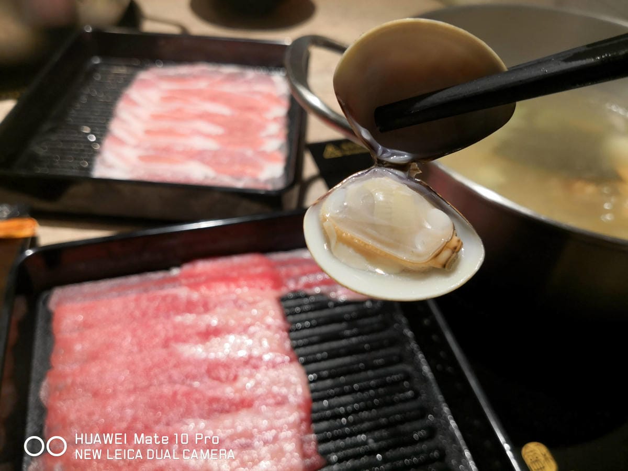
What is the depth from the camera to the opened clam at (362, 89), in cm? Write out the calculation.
Edge pixels: (399, 19), (399, 301)
Physical size parallel to the image plane ≈ 7.4 cm
Size in the image = 301 − 19 = 282 px
Focal length ≈ 490 px
Depth = focal length × physical size / size in the image = 490 × 7.4 / 282 = 12.9 cm
